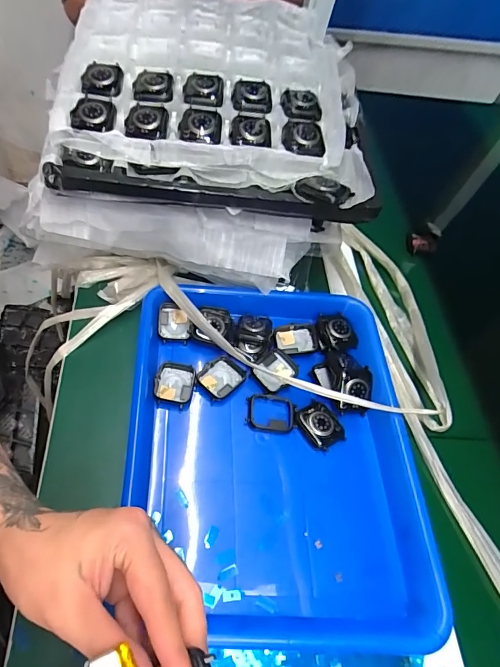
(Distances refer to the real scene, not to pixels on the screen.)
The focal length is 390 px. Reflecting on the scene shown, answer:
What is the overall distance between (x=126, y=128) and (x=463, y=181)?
79.9cm

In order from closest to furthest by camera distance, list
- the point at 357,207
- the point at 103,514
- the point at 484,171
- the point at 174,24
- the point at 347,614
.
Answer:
the point at 103,514, the point at 347,614, the point at 357,207, the point at 174,24, the point at 484,171

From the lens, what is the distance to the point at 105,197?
14.10 inches

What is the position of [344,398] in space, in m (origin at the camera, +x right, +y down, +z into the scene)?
(0.084, 0.065, 0.378)

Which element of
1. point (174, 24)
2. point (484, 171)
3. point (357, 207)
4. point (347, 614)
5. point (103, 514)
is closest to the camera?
point (103, 514)

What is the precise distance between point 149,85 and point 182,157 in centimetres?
9.1

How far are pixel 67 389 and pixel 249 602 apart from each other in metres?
0.268

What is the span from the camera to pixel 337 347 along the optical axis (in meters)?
0.431

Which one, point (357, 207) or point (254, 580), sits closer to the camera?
point (254, 580)

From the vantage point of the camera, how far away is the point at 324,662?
269 mm

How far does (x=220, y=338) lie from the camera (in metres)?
0.396

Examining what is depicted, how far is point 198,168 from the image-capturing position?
1.235ft

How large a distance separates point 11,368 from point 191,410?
2.167ft

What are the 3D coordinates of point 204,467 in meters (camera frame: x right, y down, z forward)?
(-0.043, 0.125, 0.339)

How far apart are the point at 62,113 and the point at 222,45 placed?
0.195m

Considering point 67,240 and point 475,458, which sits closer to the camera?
point 67,240

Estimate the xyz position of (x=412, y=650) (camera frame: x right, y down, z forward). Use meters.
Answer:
(0.113, 0.224, 0.265)

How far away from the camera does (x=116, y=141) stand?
36.2 cm

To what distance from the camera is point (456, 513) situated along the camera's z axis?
36.8 cm

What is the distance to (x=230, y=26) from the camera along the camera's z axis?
491 mm

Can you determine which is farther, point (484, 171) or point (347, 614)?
point (484, 171)

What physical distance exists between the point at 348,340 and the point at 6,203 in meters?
1.294

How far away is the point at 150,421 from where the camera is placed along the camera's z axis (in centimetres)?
35.5
